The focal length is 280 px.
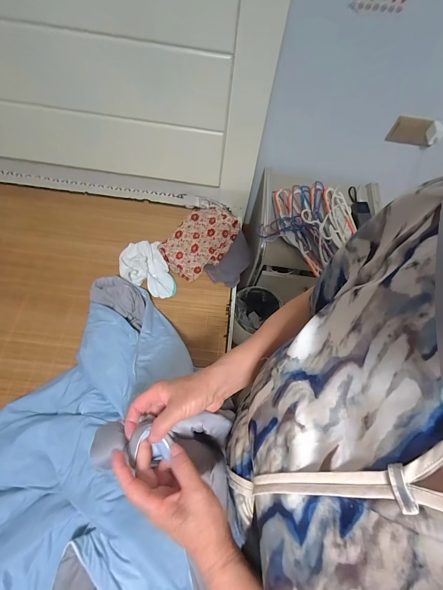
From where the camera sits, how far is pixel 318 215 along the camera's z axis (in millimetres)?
1051

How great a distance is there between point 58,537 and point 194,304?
0.659m

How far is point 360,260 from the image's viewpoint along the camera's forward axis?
30.2cm

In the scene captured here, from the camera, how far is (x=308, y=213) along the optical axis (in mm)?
1040

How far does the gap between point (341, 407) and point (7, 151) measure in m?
1.385

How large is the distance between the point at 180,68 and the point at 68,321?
83.4 cm

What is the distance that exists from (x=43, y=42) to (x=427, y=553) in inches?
49.61

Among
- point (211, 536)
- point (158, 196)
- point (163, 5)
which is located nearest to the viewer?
point (211, 536)

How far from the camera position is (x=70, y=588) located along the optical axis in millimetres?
547

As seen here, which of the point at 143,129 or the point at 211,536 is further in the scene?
the point at 143,129

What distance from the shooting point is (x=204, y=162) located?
99.9cm

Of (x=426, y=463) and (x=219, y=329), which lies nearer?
(x=426, y=463)

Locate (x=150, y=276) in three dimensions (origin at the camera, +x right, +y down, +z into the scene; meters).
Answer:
(-0.246, -0.063, 0.955)

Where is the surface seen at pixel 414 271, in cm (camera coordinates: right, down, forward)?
(14.5, -1.8, 20.7)

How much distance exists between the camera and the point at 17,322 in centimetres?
87.0

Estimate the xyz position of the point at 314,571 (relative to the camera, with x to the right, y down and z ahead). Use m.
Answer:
(0.067, 0.200, 0.200)

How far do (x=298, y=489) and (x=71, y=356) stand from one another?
80.6cm

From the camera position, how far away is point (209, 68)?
788mm

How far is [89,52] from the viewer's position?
789 mm

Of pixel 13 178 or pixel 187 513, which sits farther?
pixel 13 178

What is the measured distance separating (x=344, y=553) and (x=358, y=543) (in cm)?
1.3

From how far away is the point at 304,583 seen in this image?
0.201m

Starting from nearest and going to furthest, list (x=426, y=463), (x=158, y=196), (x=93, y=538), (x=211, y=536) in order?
(x=426, y=463) < (x=211, y=536) < (x=93, y=538) < (x=158, y=196)
